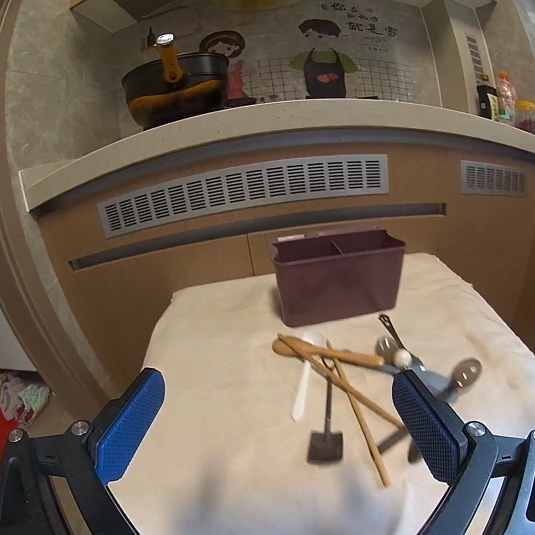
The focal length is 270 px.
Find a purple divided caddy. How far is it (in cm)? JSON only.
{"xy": [336, 273], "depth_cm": 34.7}
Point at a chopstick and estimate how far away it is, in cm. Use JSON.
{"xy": [321, 368], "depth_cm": 29.9}
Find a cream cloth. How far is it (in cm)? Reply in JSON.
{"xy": [219, 467], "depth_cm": 21.2}
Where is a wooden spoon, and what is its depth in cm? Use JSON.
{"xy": [280, 348], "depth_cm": 34.4}
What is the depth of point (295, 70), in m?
0.77
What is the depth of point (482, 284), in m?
0.60
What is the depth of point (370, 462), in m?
0.20
